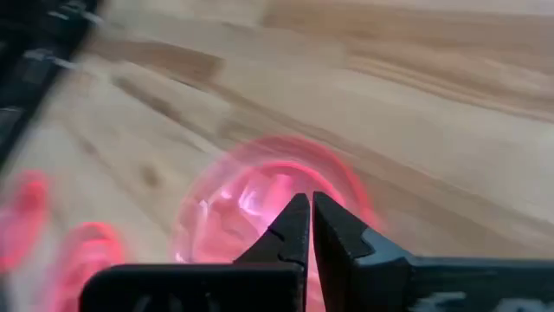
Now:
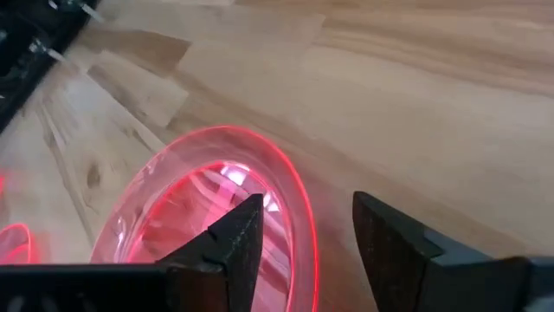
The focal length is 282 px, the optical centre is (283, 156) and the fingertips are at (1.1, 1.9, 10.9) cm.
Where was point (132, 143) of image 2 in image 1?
[186, 149]
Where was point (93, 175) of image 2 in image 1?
[149, 177]
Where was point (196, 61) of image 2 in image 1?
[233, 77]
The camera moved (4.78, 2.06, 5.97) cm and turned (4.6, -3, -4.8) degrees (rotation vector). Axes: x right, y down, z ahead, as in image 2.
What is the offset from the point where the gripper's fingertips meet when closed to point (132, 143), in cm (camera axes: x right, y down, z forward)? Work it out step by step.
Match in image 1: (186, 149)
Lens distortion: small
Without the rotation = (186, 149) rotated by (-4.6, 3, 4.8) degrees = (202, 164)
Disparity in x = 202 - 132 = 70 px
Pixels from centre = 202 - 283 = -81 px
Depth = (focal length * move right - pixels from centre * move ahead) / disparity = (282 * 4.78 - (-81) * 5.97) / 70 = (1347.96 - (-483.57)) / 70 = 1831.53 / 70 = 26.2 cm
Right of the camera = (x - centre x) * depth / focal length = (132 - 283) * 26.2 / 282 = -14.0 cm
Down from the camera = (y - centre y) * depth / focal length = (143 - 156) * 26.2 / 282 = -1.2 cm
From the fingertips = (right, down, depth) - fingertips = (-14.0, -1.2, 26.2) - (1.1, 1.9, 10.9) = (-15.1, -3.1, 15.3) cm
Between the fingers? no
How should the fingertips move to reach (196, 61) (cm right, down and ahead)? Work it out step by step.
Match in image 1: (233, 77)
Lens distortion: small
Without the rotation = (233, 77) rotated by (-4.6, 3, 4.8) degrees = (255, 98)
Disparity in x = 255 - 196 = 59 px
Pixels from centre = 255 - 283 = -28 px
Depth = (focal length * move right - pixels from centre * move ahead) / disparity = (282 * 4.78 - (-28) * 5.97) / 59 = (1347.96 - (-167.16)) / 59 = 1515.12 / 59 = 25.7 cm
Right of the camera = (x - centre x) * depth / focal length = (196 - 283) * 25.7 / 282 = -7.9 cm
Down from the camera = (y - centre y) * depth / focal length = (61 - 156) * 25.7 / 282 = -8.7 cm
From the fingertips = (right, down, depth) - fingertips = (-7.9, -8.7, 25.7) - (1.1, 1.9, 10.9) = (-9.0, -10.6, 14.8) cm
Between the fingers? no
